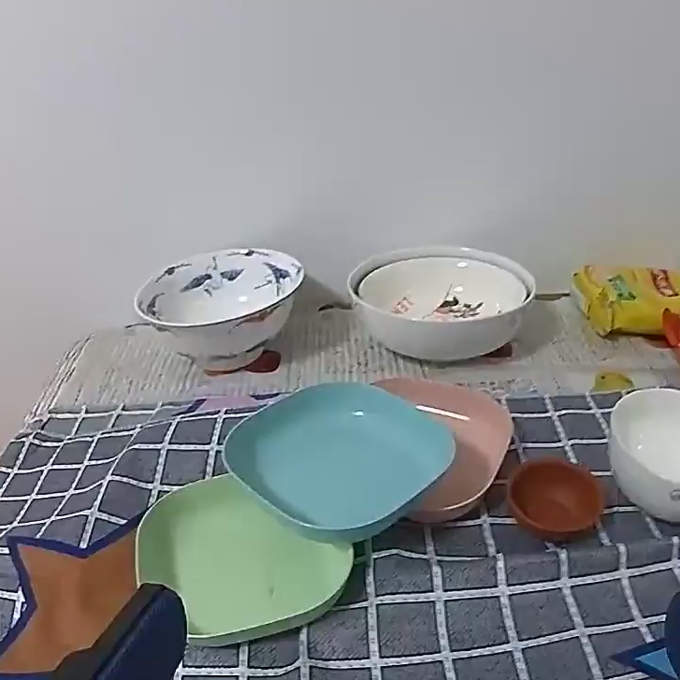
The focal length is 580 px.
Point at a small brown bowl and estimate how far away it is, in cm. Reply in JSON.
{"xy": [554, 495], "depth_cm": 42.5}
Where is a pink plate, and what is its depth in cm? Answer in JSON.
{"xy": [481, 423], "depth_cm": 47.7}
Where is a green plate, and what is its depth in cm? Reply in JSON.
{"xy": [247, 575], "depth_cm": 36.7}
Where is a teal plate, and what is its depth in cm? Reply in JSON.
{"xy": [340, 461], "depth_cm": 41.2}
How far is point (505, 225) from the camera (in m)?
0.67
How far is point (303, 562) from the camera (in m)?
0.37
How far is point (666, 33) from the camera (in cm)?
54.1
